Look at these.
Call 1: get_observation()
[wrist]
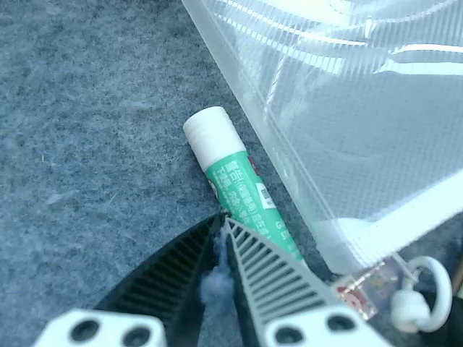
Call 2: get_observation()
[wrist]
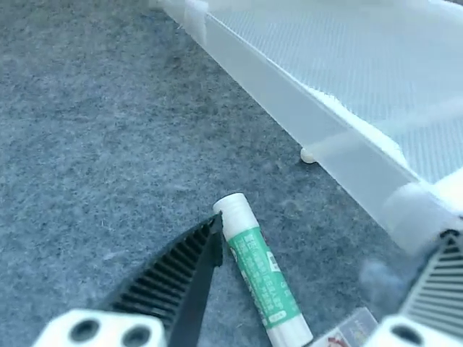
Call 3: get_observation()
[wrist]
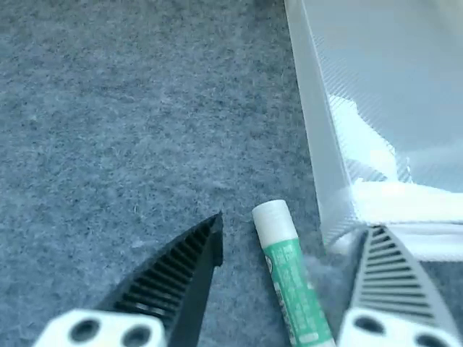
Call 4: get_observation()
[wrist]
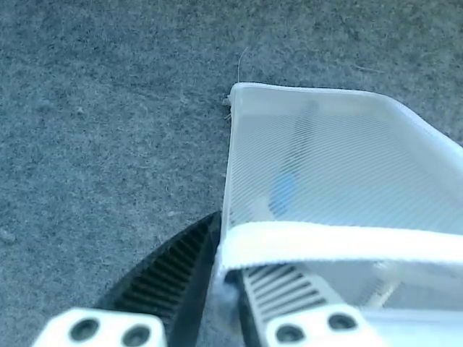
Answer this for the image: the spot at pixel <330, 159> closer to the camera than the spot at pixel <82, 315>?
No.

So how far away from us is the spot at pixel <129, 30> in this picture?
26.9 centimeters.

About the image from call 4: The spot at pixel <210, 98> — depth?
26.8 centimeters.

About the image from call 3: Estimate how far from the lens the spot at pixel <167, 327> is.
7.9 centimeters.

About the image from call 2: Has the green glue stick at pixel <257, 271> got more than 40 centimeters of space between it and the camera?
No.

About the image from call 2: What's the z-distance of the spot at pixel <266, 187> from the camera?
20.0 centimeters.

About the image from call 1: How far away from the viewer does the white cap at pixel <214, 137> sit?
13.3 centimeters.

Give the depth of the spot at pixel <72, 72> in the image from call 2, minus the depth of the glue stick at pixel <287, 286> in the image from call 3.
7.8 centimeters.

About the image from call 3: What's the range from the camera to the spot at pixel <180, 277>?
9.6 centimeters.

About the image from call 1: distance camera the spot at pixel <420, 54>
14.7 centimeters.

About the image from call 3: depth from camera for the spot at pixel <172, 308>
8.5 centimeters.

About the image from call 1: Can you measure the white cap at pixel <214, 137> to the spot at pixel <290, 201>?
4.2 centimeters.

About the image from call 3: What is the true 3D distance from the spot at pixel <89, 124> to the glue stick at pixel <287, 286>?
16.1 centimeters.

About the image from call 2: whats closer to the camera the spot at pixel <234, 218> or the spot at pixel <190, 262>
The spot at pixel <190, 262>.

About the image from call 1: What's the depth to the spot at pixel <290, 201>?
14.0 centimeters.

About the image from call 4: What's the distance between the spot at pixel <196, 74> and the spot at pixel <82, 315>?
22.3 centimeters.

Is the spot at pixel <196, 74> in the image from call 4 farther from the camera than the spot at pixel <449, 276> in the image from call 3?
Yes.

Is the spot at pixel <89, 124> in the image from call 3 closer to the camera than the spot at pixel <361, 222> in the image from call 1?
No.

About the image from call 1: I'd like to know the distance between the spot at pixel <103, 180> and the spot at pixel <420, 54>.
15.3 centimeters.

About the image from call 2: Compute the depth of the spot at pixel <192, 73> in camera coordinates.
23.7 centimeters.

